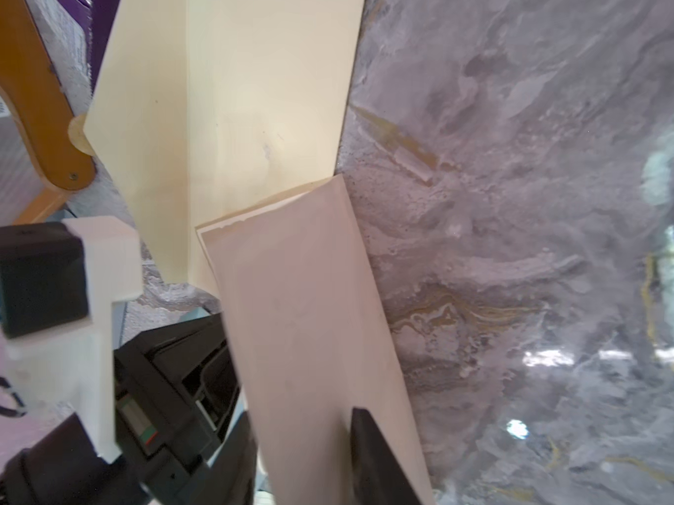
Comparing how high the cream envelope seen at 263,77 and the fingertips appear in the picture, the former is higher.
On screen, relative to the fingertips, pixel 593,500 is lower.
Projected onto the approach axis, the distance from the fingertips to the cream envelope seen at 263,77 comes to 134 mm.
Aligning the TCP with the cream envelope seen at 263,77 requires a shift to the left.
